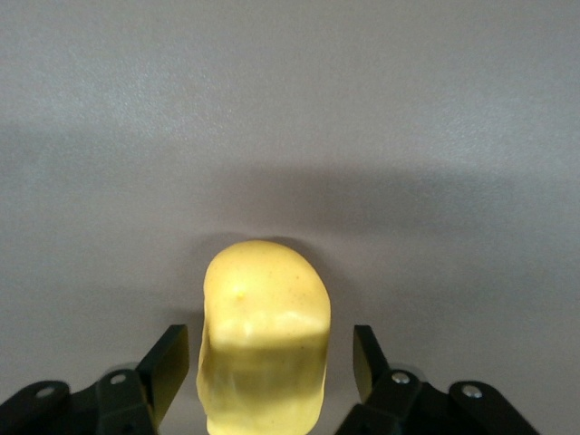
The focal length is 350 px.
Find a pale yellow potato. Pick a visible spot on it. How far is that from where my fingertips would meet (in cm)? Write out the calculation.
Where the fingertips would meet: at (270, 354), depth ≈ 16.4 cm
Pale yellow potato: at (266, 304), depth ≈ 12.8 cm
Forward = object depth - fingertip depth = 12.8 - 16.4 = -3.6 cm
Right of the fingertips ≈ 0.1 cm
Down from the fingertips ≈ -3.2 cm
Total distance = √(forward² + right² + down²) = √((-3.6)² + 0.1² + (-3.2)²) = 4.8 cm
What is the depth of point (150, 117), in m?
0.155
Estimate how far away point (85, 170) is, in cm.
15.9
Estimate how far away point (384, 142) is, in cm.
16.0
